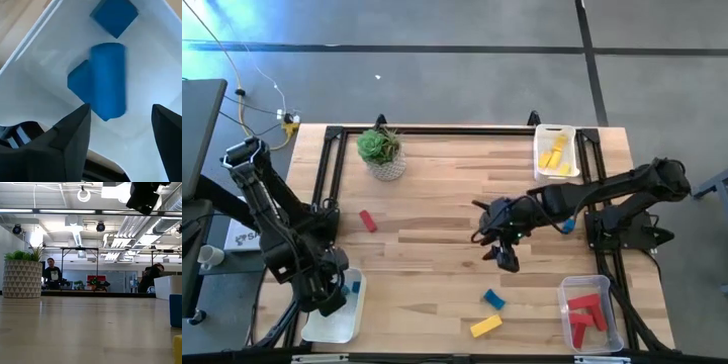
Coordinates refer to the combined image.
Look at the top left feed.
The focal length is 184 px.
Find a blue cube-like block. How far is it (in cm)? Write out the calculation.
Location: (114, 12)
Opposite edges: (102, 0), (128, 24)
Size in the image = √((128 - 102)² + (24 - 0)²) = 35 px
Actual size ≈ 3.4 cm
Distance = focal length × actual size / size in the image = 184 × 3.4 / 35 = 17.9 cm
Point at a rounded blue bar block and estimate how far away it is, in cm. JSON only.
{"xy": [109, 85], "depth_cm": 18.2}
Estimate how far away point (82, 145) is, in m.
0.081
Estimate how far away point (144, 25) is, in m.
0.204
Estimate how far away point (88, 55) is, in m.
0.201
